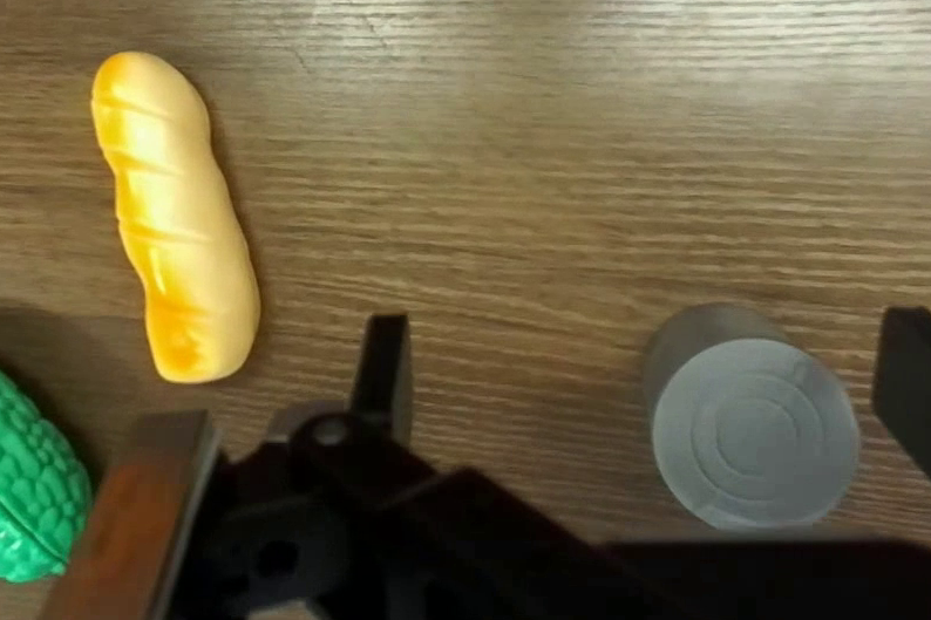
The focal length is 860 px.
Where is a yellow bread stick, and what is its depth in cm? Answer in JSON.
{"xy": [178, 222], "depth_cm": 25.5}
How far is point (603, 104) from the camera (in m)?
0.26
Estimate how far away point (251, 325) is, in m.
0.27
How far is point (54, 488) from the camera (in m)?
0.26
